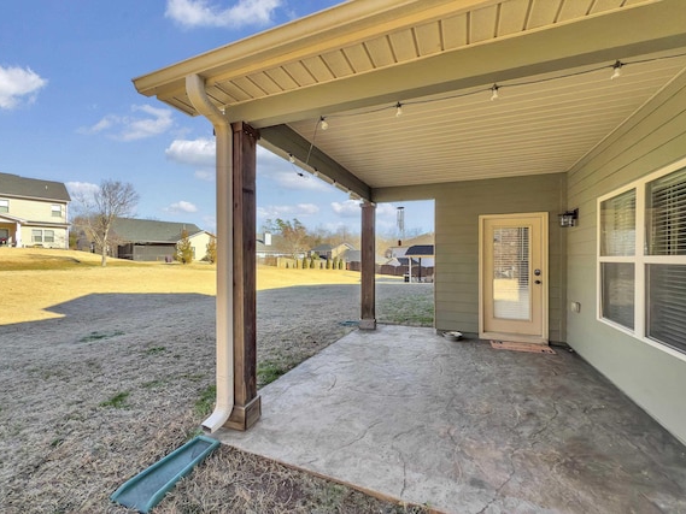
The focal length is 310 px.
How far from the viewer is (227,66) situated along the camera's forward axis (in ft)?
6.20

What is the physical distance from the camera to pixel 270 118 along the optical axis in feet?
7.44

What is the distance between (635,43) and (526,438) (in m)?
2.44

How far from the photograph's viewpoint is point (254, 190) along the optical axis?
245cm

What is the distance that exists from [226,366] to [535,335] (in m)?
4.66

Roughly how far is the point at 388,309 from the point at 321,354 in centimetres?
391

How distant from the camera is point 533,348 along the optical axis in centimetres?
456

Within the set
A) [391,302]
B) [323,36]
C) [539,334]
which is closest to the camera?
[323,36]

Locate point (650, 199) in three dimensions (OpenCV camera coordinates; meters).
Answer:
(2.60, -0.49, 2.76)

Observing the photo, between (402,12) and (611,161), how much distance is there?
3135mm

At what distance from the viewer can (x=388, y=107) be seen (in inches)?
103

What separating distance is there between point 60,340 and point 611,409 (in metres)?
7.29

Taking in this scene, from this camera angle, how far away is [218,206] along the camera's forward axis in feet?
7.56

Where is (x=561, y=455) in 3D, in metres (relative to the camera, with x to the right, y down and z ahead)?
(1.44, 1.32, 2.12)

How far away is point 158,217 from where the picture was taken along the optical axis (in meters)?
28.6

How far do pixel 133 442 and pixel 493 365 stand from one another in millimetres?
3748

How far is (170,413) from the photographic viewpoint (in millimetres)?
2591

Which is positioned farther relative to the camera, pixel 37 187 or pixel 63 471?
pixel 37 187

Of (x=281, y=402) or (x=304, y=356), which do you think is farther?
(x=304, y=356)

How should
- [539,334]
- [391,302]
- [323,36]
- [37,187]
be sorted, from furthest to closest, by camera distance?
[37,187] → [391,302] → [539,334] → [323,36]

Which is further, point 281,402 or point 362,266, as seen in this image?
point 362,266

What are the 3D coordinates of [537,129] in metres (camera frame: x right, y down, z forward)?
(1.92, -1.27, 3.19)

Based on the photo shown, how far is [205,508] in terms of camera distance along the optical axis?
5.34 feet
